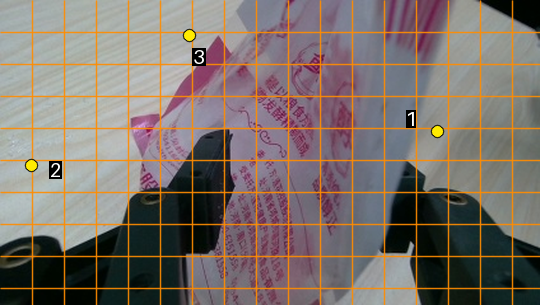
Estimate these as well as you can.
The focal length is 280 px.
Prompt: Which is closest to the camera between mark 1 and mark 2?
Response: Mark 2.

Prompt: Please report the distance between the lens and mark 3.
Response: 243 millimetres.

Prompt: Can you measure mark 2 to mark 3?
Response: 156 millimetres.

